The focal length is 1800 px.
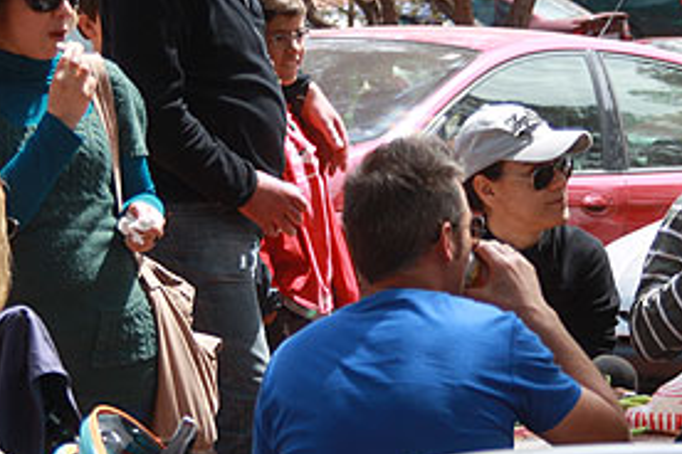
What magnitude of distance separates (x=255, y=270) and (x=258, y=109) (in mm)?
394

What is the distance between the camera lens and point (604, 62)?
796cm

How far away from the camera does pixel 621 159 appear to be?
7.71 m

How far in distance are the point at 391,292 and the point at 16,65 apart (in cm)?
119

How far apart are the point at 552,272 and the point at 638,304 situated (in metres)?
0.57

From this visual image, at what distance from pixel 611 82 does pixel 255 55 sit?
3868 millimetres

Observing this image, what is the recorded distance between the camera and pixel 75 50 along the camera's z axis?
3.65m

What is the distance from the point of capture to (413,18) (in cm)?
2668

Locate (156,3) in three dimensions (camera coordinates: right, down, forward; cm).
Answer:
(-42, -51, 409)

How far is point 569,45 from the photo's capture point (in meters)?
7.87

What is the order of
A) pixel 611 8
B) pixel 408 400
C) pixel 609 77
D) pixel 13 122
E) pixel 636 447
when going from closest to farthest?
pixel 636 447 → pixel 408 400 → pixel 13 122 → pixel 609 77 → pixel 611 8

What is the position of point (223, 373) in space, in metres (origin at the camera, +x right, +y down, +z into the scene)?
(-0.28, 0.35, 4.27)

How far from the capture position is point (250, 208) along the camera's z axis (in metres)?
4.16

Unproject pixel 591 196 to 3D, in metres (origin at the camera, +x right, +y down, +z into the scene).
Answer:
(1.04, -0.13, 7.45)

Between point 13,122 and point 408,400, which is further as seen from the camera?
point 13,122

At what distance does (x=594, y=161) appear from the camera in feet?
25.1

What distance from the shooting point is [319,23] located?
2087cm

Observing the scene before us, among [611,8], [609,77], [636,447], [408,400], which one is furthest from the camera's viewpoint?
[611,8]

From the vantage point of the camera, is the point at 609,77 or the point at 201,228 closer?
the point at 201,228

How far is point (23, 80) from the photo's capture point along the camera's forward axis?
387cm

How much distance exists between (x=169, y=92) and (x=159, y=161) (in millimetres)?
161

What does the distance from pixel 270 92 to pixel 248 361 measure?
650 mm

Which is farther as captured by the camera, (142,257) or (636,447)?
(142,257)
